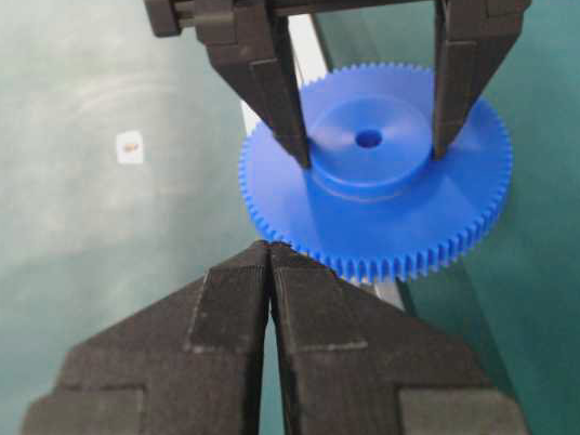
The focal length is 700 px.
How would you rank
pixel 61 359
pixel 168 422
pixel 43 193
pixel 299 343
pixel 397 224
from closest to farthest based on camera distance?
pixel 168 422
pixel 299 343
pixel 397 224
pixel 61 359
pixel 43 193

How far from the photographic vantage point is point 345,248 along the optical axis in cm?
26.9

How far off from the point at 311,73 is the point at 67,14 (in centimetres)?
23.4

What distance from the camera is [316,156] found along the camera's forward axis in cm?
29.0

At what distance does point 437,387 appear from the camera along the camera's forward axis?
3.30 inches

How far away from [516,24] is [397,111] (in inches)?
3.27

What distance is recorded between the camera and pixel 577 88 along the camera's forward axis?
0.47m

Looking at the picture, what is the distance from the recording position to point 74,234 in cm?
42.8

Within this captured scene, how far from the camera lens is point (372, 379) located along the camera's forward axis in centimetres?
8.6

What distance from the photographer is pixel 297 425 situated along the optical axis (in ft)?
0.27

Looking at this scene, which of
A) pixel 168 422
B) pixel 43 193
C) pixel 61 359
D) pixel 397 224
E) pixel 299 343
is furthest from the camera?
pixel 43 193

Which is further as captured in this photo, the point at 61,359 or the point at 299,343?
the point at 61,359

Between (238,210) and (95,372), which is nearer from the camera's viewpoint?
(95,372)

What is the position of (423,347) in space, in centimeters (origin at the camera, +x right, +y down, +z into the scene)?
(1.8, 1.8, 9.5)

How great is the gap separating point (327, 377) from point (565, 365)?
0.29 metres

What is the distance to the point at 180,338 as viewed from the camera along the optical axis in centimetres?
9.8

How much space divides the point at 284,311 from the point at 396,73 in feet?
0.74

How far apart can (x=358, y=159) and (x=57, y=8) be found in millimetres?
406

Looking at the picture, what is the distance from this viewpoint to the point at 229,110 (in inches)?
19.09

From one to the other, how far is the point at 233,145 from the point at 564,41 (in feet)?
0.80

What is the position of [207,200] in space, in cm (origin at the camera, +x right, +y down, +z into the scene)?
(-5.1, -1.0, 43.4)

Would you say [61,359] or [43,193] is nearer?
[61,359]

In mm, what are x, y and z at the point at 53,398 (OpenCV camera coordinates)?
(-27, 21, 79)
